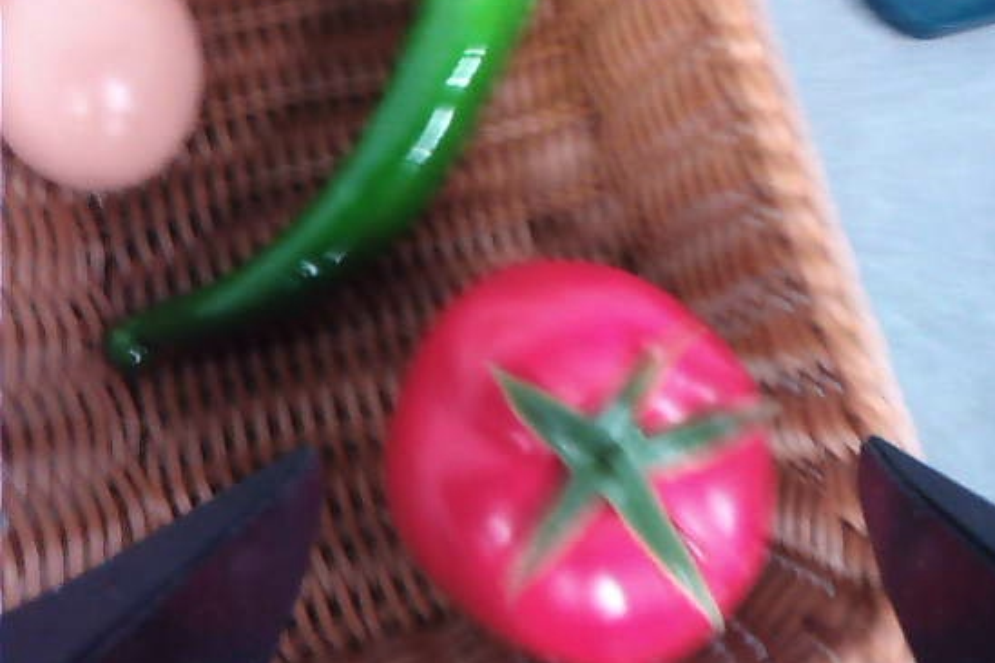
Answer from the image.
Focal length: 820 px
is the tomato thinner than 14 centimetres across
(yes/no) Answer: Yes
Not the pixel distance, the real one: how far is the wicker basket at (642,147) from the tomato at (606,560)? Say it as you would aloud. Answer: Eleven centimetres
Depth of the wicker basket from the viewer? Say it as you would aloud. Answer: Twenty-two centimetres
